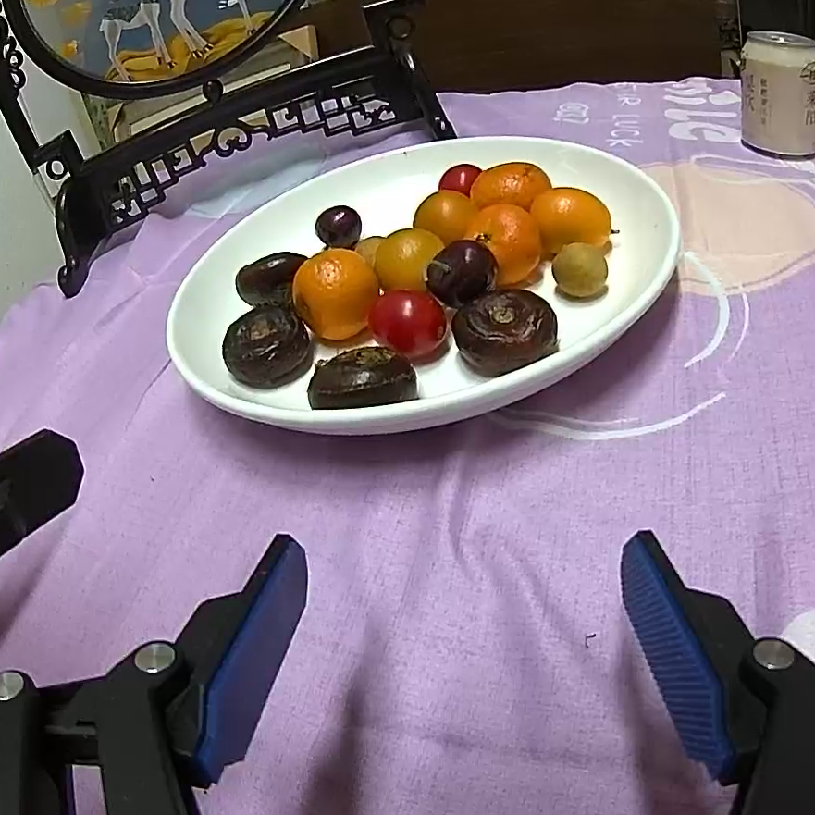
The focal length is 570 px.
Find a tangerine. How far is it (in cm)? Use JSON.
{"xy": [334, 291], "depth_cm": 23.8}
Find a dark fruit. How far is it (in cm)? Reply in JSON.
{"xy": [509, 329], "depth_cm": 21.2}
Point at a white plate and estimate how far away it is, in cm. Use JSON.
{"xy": [385, 187], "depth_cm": 35.7}
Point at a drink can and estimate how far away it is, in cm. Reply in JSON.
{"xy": [781, 66], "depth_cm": 30.0}
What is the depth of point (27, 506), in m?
0.091
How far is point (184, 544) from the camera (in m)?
0.198
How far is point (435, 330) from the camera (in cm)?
22.6
